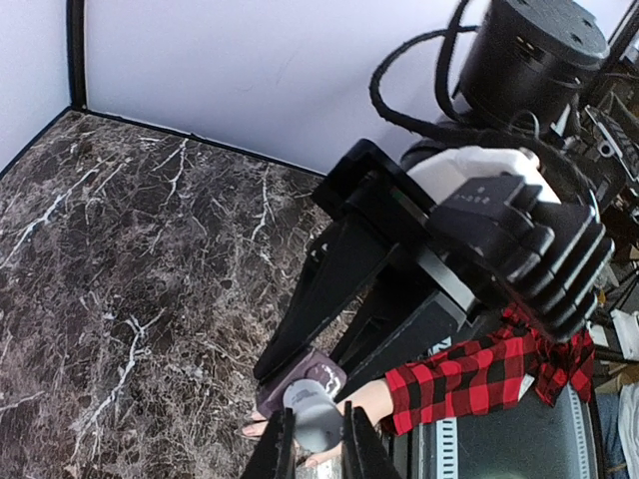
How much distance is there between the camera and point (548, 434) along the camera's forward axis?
17.74 inches

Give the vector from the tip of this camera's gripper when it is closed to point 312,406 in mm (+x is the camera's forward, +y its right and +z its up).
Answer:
(4, -2, 4)

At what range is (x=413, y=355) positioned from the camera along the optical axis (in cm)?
13.3

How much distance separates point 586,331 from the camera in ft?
1.84

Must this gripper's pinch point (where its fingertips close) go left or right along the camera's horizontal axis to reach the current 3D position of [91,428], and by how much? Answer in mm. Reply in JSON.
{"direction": "left", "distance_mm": 250}

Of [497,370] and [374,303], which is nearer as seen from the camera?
[374,303]

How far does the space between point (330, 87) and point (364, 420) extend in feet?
2.04

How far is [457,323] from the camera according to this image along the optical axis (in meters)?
0.13

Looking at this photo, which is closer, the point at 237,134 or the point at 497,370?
the point at 497,370

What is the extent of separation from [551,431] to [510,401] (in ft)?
0.48

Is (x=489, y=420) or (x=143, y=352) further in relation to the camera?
(x=489, y=420)

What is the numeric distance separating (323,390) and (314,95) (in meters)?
0.60

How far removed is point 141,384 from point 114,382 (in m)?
0.03

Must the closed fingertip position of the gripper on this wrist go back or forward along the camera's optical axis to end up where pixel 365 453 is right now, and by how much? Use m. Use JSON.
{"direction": "back", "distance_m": 0.026}

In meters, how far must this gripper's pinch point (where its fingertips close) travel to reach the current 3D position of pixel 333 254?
0.06

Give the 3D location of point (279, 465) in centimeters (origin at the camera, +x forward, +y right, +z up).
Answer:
(6.5, -0.7, -5.0)

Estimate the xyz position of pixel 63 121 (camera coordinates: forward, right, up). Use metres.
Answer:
(0.556, -0.518, 0.250)

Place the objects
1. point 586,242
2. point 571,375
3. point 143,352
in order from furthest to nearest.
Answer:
1. point 571,375
2. point 143,352
3. point 586,242

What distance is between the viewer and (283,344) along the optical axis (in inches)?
5.22

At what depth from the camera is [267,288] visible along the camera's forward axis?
48.3 cm

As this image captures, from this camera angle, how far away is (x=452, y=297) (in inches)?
5.16

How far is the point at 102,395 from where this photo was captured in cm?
31.8

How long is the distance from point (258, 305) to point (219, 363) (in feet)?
0.33

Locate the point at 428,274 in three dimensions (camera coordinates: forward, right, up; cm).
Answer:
(13.1, 4.7, -1.4)

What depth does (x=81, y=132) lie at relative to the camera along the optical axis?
552mm

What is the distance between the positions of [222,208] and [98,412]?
1.192ft

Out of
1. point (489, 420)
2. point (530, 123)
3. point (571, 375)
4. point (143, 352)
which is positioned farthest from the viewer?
point (571, 375)
